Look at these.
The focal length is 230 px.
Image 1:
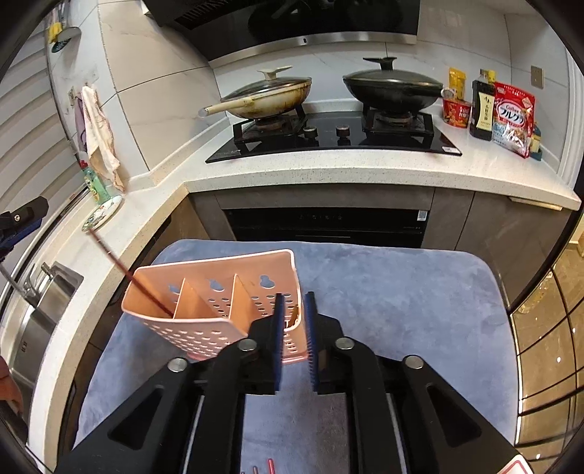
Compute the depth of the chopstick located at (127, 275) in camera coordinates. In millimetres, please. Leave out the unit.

202

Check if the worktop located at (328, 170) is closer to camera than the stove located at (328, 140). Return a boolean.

true

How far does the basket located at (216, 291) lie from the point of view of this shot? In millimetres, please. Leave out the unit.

247

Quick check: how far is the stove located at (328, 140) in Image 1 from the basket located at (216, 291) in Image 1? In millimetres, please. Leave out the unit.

524

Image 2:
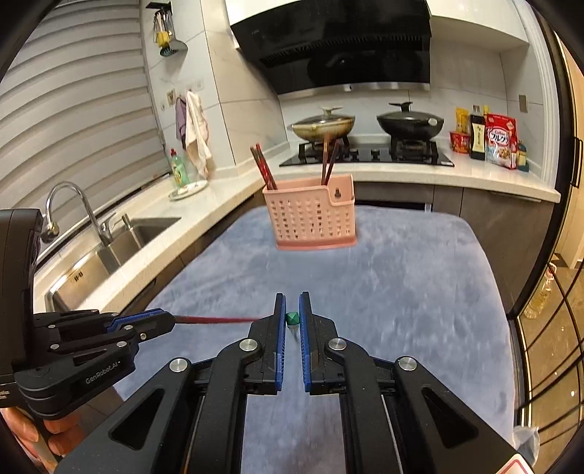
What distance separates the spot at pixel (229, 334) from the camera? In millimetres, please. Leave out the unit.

352

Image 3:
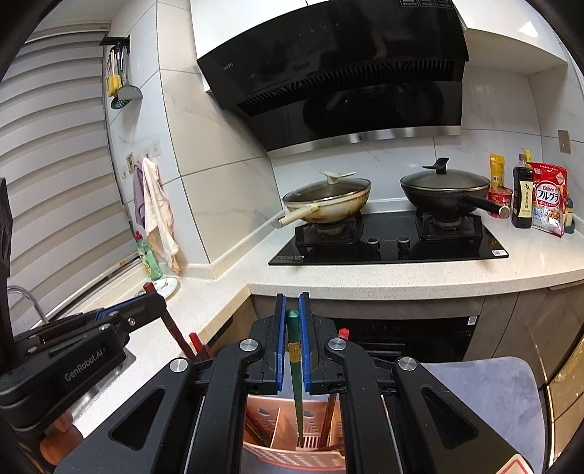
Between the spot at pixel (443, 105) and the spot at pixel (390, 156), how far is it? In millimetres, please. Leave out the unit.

346

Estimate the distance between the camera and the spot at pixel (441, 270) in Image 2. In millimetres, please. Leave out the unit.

377

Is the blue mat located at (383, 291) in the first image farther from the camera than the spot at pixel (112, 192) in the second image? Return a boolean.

false

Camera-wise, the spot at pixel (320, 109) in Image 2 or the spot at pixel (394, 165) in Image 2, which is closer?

spot at pixel (394, 165) in Image 2

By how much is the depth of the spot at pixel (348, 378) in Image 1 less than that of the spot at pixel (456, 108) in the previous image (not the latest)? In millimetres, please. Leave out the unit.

780

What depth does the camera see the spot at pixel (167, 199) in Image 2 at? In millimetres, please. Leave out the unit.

962

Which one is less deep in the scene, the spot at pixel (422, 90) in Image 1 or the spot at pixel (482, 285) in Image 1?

spot at pixel (482, 285) in Image 1

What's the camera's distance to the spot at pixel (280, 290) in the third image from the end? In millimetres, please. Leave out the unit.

229

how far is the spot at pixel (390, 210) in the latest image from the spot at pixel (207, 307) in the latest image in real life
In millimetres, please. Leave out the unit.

841

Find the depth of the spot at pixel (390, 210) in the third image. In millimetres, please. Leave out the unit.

958

